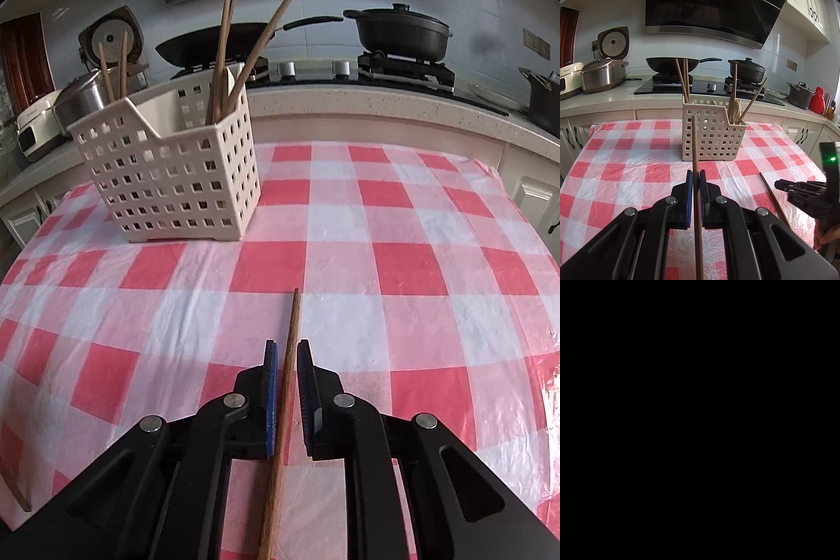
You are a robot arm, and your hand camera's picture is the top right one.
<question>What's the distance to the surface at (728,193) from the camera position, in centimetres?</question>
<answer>Its depth is about 25.7 cm.</answer>
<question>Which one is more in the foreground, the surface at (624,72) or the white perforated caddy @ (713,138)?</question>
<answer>That would be the white perforated caddy @ (713,138).</answer>
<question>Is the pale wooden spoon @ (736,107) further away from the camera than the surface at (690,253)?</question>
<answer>yep</answer>
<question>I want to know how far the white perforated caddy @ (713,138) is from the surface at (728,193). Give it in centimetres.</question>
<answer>About 12.4 cm apart.</answer>
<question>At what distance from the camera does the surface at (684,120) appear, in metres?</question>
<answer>Around 0.263 m.</answer>
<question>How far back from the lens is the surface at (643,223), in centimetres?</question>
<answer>I'd say 6.0 cm.</answer>
